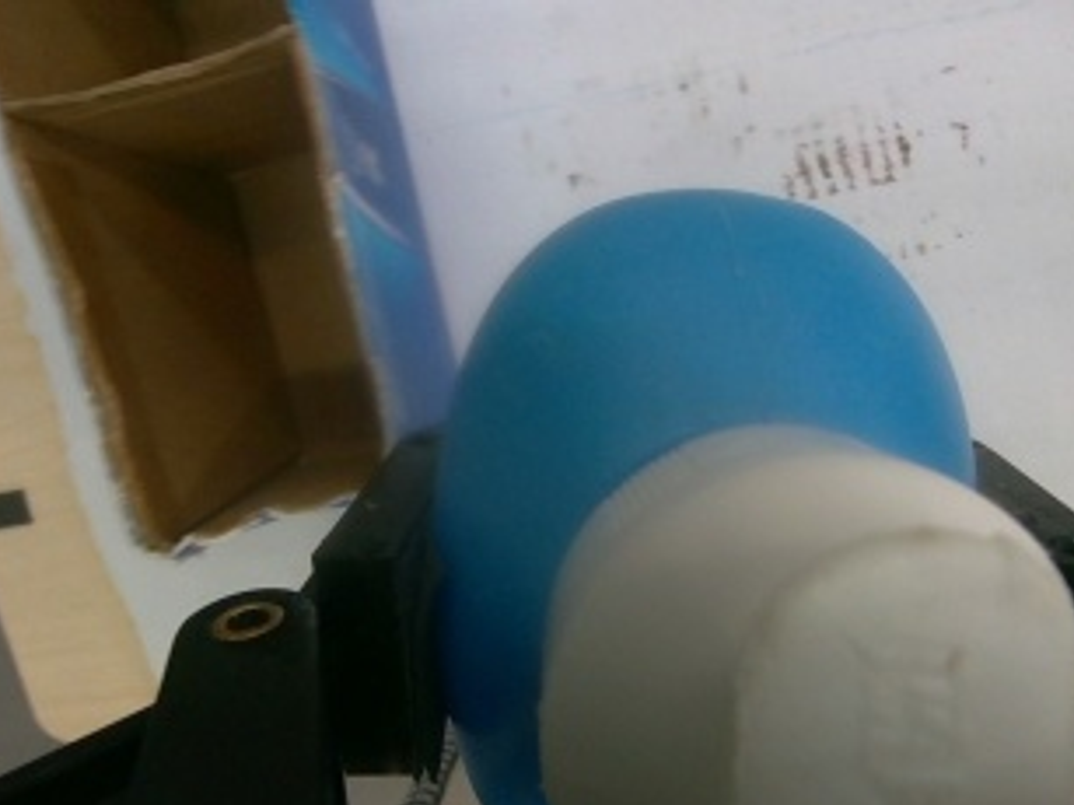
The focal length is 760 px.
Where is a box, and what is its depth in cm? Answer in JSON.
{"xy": [257, 393], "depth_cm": 37.2}
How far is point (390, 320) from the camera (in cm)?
28.1
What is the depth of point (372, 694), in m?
0.077
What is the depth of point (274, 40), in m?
0.236
